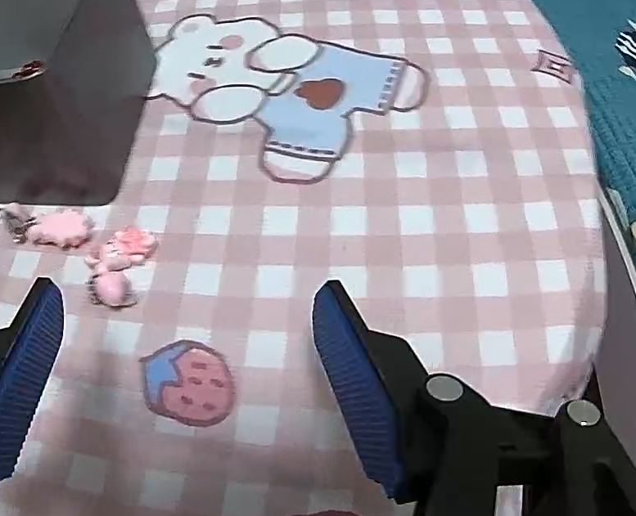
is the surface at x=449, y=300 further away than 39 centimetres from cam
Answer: no
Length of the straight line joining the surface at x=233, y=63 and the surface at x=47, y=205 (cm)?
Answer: ~11 centimetres
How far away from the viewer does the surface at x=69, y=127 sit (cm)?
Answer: ~15 centimetres
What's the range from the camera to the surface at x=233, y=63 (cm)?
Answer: ~22 centimetres
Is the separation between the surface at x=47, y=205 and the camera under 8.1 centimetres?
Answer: no
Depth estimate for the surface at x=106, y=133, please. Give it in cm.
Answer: ~17 centimetres
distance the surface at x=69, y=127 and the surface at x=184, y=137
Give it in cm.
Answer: ~6 centimetres
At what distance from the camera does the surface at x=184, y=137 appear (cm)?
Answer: ~20 centimetres
